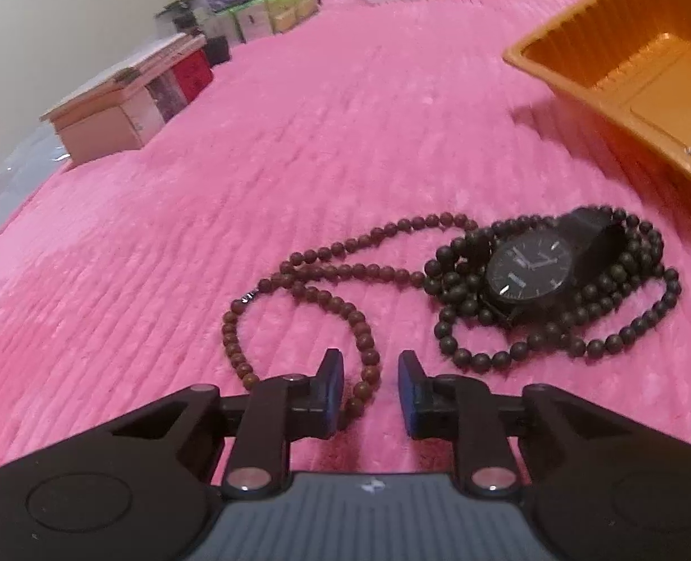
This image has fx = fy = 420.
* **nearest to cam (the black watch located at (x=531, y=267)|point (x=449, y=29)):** black watch located at (x=531, y=267)
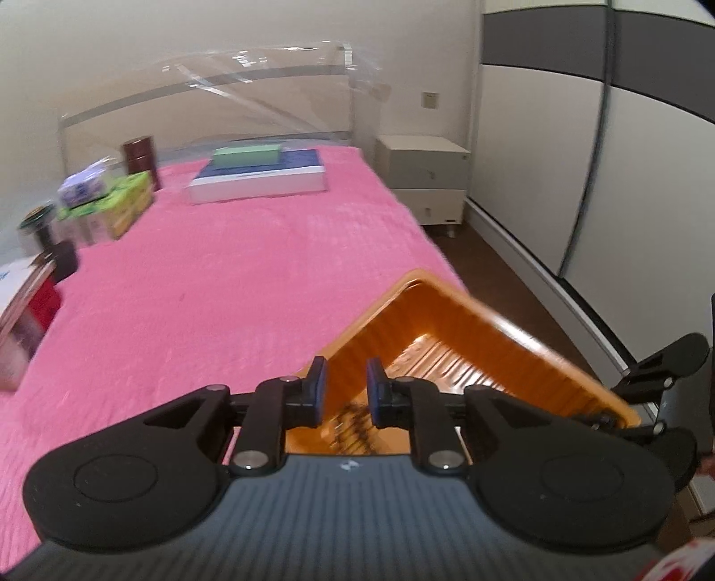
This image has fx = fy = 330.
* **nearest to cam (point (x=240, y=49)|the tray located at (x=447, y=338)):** tray located at (x=447, y=338)
